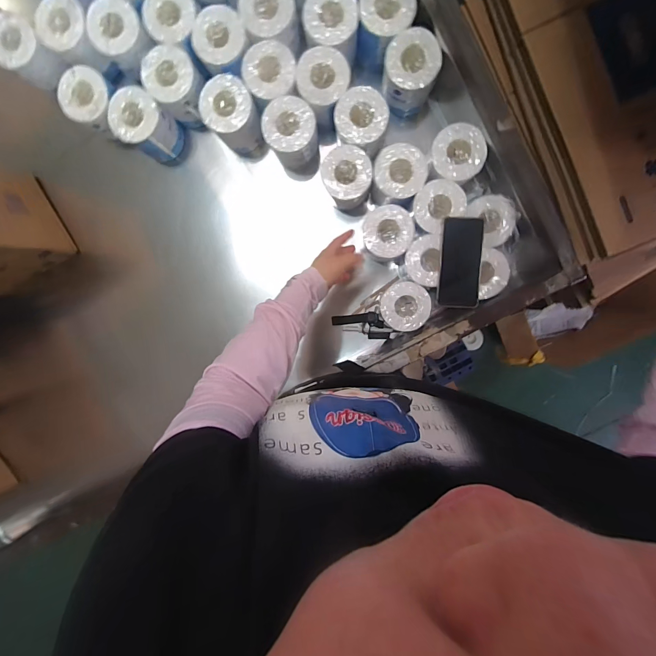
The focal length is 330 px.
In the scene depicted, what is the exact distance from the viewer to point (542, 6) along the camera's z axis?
0.56m

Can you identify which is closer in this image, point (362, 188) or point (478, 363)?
point (362, 188)

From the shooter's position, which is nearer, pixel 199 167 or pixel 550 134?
pixel 550 134

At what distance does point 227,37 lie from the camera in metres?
0.61

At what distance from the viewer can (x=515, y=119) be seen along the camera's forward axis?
62.4 cm

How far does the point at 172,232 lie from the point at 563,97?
33.21 inches

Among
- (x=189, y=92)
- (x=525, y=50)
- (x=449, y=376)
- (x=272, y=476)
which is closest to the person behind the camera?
(x=272, y=476)

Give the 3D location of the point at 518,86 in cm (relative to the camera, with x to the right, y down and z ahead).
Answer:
(34.3, -43.6, 59.4)

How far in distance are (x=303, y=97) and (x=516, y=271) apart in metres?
0.56

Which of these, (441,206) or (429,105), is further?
(429,105)

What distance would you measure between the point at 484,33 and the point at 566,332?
118.6 centimetres

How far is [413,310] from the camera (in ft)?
2.12

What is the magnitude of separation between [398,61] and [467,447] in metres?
0.66

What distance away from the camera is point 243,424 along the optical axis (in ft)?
1.07

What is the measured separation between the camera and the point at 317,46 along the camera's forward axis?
59.9cm

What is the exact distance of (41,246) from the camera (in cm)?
70.7

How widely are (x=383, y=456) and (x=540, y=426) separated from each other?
0.16 m

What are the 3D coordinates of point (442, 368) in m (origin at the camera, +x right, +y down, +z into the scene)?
(0.477, 0.170, 1.374)

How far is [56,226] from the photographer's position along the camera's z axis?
752mm

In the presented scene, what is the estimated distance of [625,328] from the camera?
3.702 ft

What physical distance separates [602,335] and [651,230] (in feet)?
2.73

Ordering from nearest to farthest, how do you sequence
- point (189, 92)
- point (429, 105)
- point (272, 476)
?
point (272, 476) < point (189, 92) < point (429, 105)

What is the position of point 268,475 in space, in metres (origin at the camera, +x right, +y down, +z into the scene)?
(-0.041, 0.102, 0.228)
